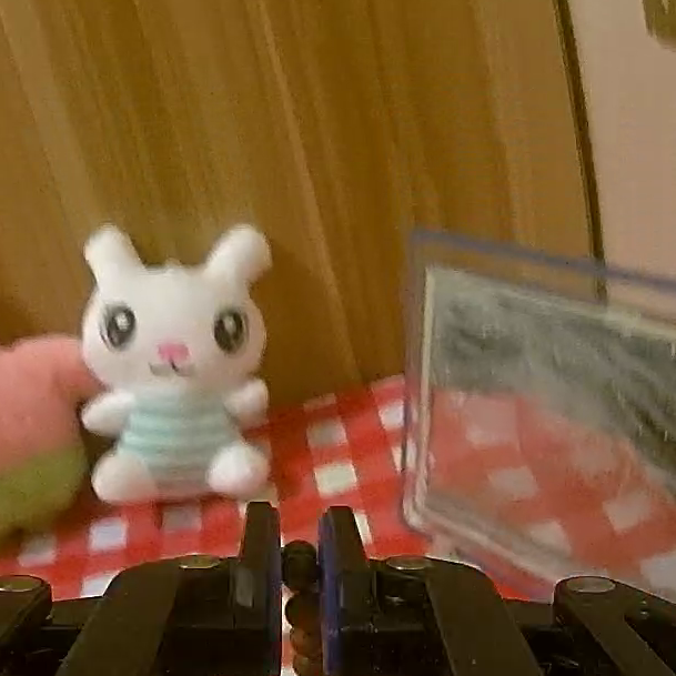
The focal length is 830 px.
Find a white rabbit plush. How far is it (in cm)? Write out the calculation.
Pixel: (172, 336)
Endpoints: (175, 265), (175, 497)
Apparent span = 497 − 265 = 232 px
Real span ≈ 15.6 cm
Distance = focal length × real span ÷ apparent span = 830 × 15.6 ÷ 232 = 55.8 cm
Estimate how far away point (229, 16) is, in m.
0.53
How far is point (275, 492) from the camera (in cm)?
55.6
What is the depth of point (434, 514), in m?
0.45
